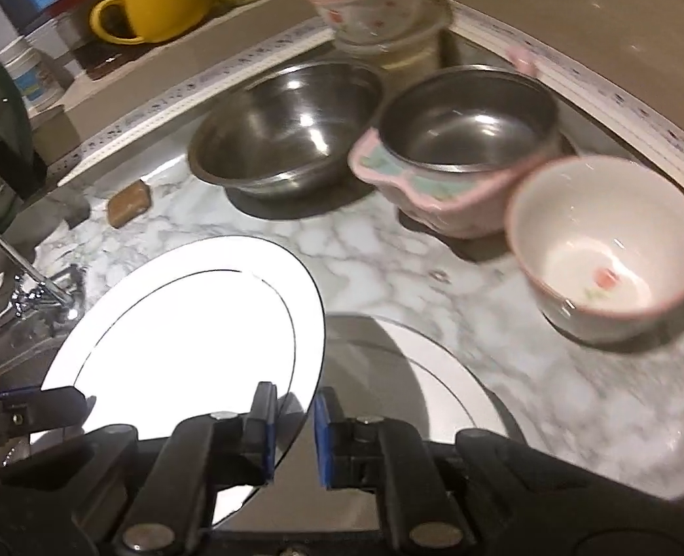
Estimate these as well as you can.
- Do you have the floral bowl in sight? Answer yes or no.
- Yes
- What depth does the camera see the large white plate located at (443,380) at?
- Approx. 22.9 cm
